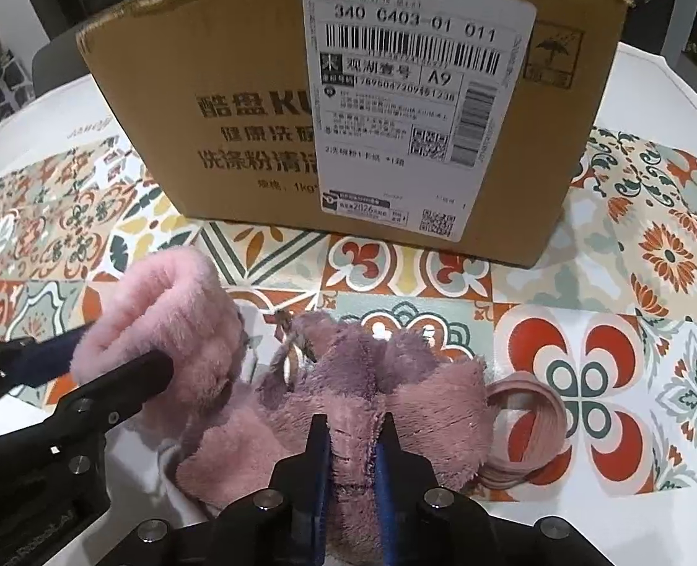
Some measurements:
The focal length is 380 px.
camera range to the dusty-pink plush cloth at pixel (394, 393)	129 mm
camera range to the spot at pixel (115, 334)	142 mm
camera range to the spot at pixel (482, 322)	181 mm
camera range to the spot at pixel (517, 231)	171 mm
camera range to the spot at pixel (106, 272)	235 mm
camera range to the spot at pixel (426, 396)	128 mm
